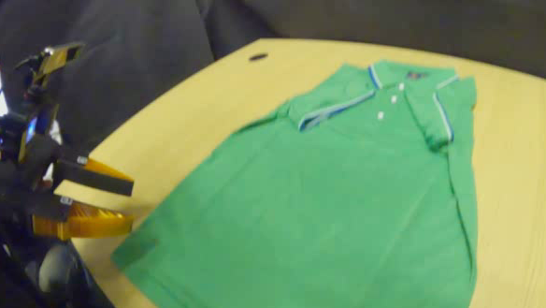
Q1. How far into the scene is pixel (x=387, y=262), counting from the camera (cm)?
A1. I'd say 23.5cm.

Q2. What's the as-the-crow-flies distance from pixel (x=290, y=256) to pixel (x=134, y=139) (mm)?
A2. Around 488mm.

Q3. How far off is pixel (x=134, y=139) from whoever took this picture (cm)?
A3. I'd say 60.5cm.

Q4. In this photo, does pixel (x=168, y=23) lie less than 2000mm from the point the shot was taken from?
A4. yes

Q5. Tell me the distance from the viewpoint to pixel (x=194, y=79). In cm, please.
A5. It's 79.9cm away.

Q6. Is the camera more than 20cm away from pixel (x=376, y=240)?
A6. yes

